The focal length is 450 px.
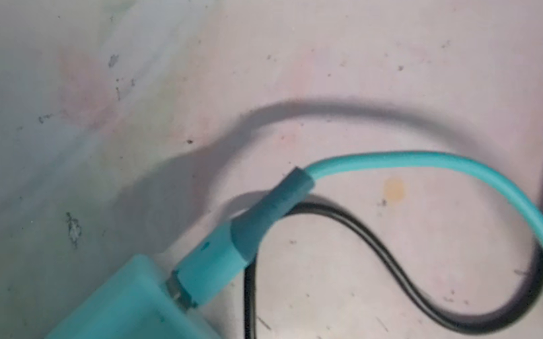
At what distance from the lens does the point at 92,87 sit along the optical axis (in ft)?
0.347

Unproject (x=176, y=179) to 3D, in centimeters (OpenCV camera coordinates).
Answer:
(-2.5, 0.3, 11.5)

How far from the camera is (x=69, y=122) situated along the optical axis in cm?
10.4

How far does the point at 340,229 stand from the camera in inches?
5.19

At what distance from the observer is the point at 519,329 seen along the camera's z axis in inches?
6.00

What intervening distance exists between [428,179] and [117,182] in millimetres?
83

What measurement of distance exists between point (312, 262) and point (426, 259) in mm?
31

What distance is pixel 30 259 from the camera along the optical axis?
10.3cm

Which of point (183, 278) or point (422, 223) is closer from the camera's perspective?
point (183, 278)

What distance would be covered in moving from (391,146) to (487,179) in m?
0.025

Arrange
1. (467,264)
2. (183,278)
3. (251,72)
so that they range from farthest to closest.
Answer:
(467,264) → (251,72) → (183,278)

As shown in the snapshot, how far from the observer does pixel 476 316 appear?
147 millimetres

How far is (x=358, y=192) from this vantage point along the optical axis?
13.3 centimetres

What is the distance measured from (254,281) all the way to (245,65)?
0.052 metres

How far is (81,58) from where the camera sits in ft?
0.342

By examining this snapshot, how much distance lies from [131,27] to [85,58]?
1.4 centimetres

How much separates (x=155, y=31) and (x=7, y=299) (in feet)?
0.243

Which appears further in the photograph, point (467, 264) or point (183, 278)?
point (467, 264)

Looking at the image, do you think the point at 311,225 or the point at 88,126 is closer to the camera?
the point at 88,126

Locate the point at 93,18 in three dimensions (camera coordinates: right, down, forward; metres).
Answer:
(-0.044, -0.035, 0.105)

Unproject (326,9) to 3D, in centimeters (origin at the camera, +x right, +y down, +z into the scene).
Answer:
(1.2, -3.8, 12.6)

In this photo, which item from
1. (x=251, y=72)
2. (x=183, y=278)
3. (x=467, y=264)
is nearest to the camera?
(x=183, y=278)

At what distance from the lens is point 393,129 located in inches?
5.31
